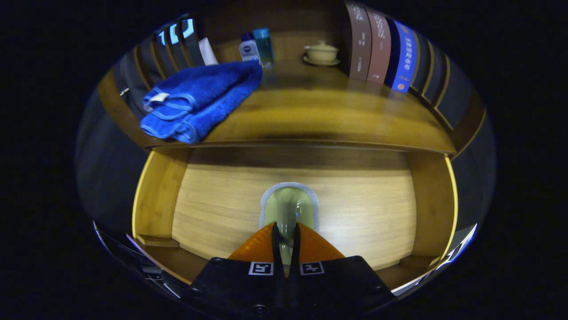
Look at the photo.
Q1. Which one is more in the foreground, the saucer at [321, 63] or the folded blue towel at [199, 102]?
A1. the folded blue towel

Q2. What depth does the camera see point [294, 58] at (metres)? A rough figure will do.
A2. roughly 0.29 m

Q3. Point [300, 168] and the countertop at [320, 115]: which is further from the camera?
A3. point [300, 168]

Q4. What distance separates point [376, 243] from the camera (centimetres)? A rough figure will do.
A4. roughly 17 cm

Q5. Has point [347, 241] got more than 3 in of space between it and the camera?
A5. yep

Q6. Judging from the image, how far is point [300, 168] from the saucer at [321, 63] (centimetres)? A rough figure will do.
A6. roughly 27 cm

